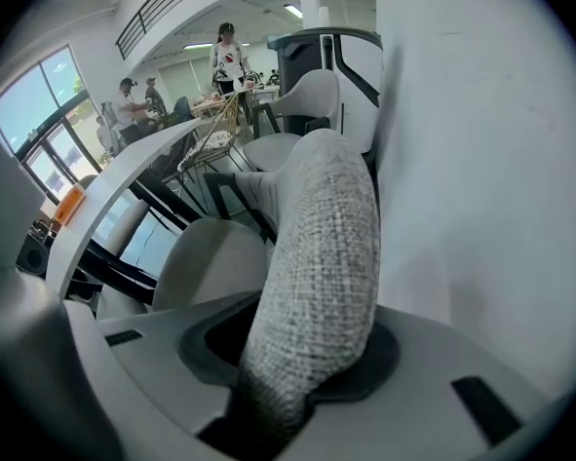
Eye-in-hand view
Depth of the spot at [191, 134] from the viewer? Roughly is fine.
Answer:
Somewhere near 82 centimetres.
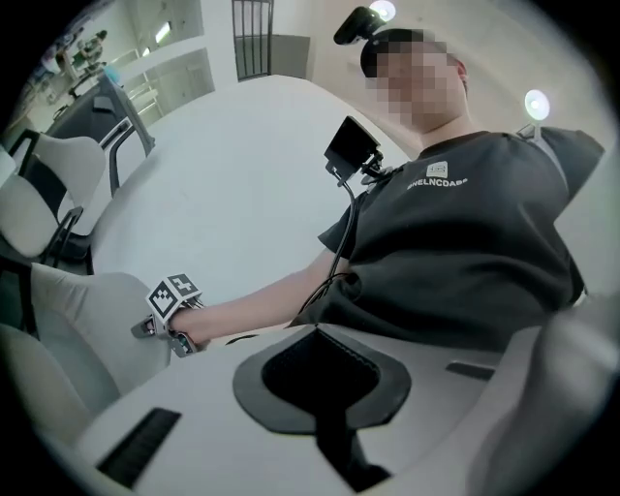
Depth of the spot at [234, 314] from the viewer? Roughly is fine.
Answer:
Somewhere near 25 centimetres.
